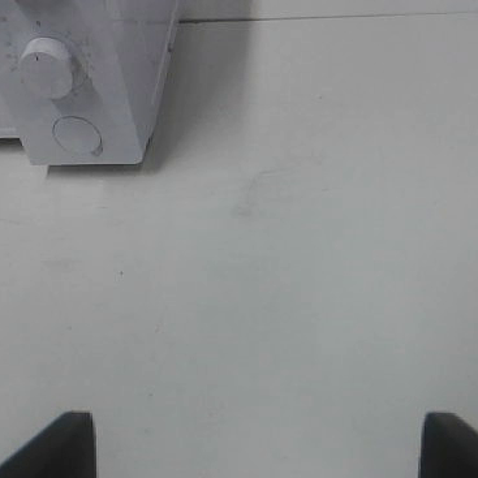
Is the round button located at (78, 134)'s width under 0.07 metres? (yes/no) yes
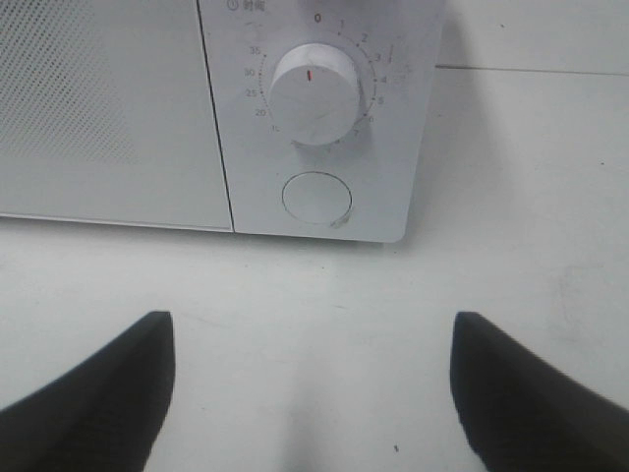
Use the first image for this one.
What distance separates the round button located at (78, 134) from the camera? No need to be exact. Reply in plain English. From the lens, the round button located at (78, 134) is about 0.50 metres away.
